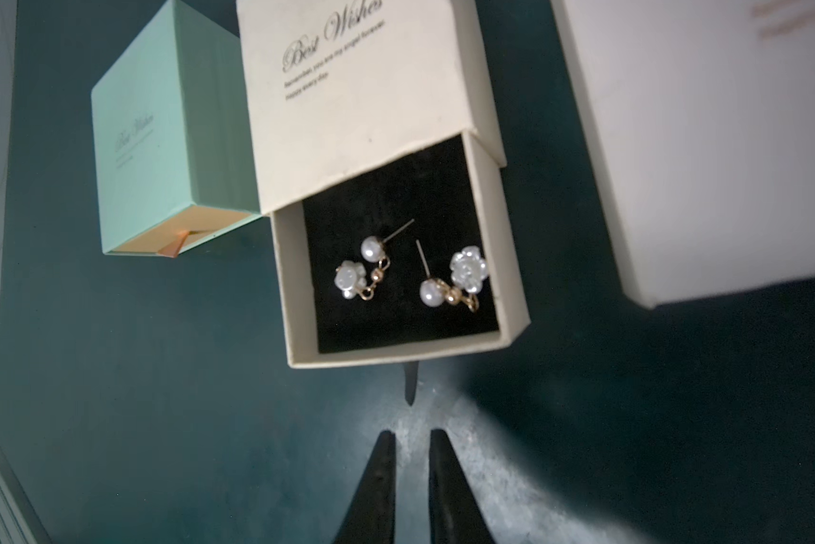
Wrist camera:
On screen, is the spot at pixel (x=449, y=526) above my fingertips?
no
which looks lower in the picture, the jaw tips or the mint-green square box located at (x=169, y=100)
the jaw tips
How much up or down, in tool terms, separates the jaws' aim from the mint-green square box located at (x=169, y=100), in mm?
up 88 mm
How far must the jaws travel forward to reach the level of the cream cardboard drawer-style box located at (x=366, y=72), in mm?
49 mm
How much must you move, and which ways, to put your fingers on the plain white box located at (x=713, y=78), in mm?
right 53 mm, up 91 mm, forward 6 mm
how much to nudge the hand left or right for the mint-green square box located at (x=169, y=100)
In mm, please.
left 113 mm
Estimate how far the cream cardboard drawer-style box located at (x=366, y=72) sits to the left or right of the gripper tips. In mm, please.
left 15 mm
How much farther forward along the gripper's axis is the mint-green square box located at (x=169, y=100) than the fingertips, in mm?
105 mm
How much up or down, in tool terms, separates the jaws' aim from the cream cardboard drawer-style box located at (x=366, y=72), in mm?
up 95 mm
